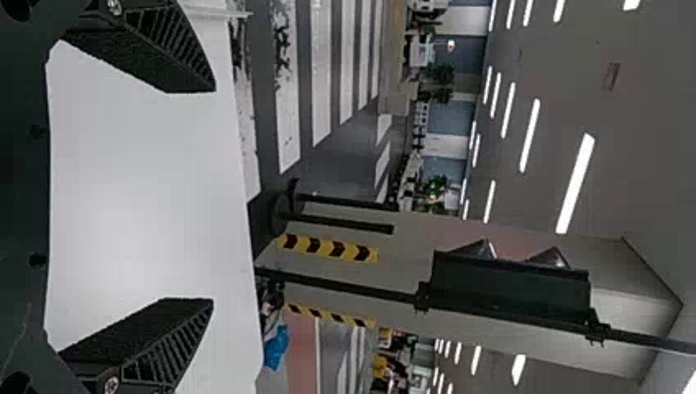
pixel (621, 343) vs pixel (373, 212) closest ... Pixel (621, 343)
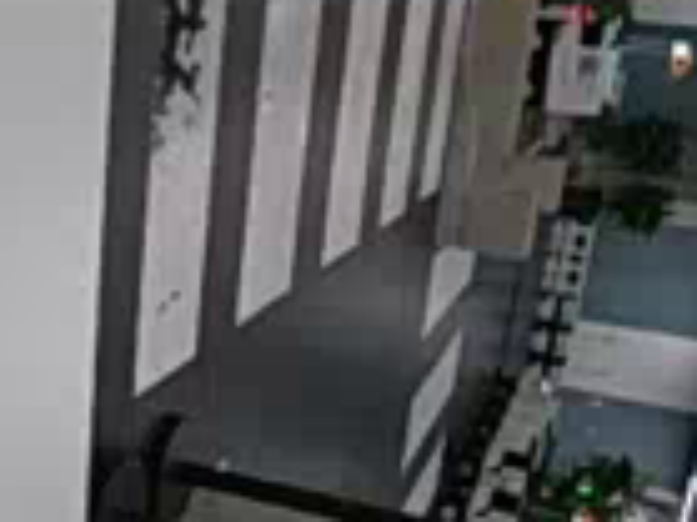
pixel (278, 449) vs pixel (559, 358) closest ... Pixel (278, 449)
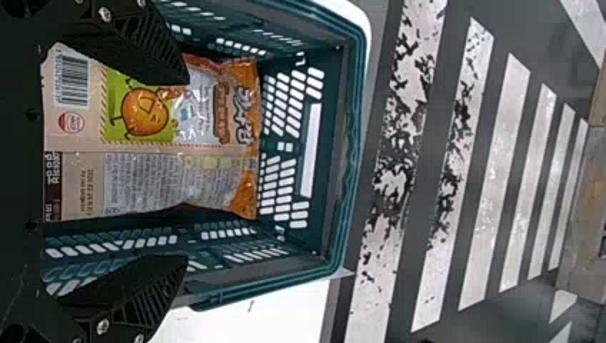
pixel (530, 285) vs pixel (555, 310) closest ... Pixel (530, 285)
